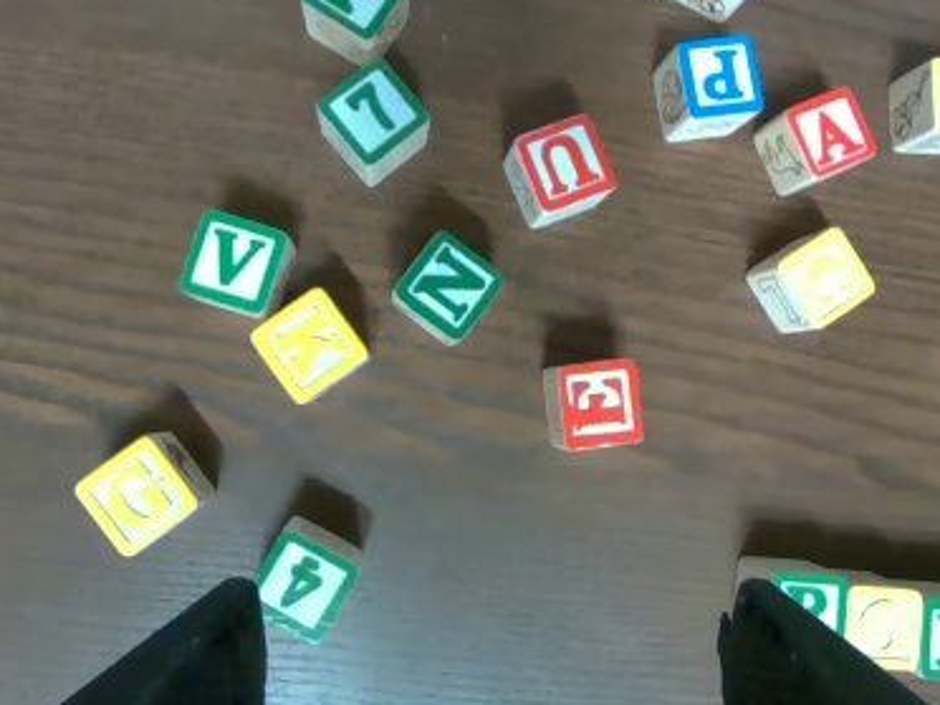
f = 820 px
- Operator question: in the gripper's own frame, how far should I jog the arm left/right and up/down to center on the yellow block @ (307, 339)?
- 6.3cm to the left; 5.4cm down
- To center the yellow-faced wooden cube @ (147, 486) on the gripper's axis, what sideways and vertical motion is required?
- 11.4cm to the left; 9.3cm down
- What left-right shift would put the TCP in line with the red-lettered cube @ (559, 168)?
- 2.6cm to the right
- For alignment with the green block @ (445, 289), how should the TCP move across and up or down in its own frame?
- 1.5cm to the left; 4.1cm down
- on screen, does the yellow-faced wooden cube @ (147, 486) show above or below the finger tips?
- above
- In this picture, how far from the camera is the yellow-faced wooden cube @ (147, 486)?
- 27.4cm
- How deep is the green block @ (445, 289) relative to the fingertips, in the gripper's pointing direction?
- 19.8cm
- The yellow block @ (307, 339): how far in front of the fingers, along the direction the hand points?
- 18.3cm
